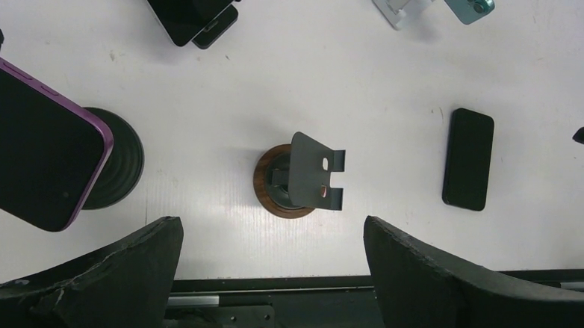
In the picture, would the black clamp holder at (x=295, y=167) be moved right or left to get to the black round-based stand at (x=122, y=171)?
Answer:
Left.
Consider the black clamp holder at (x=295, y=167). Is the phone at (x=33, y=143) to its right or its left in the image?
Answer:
Left.
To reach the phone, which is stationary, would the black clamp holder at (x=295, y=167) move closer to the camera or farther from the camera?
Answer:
Closer.
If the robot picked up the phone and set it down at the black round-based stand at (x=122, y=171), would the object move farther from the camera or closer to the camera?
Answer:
Farther.
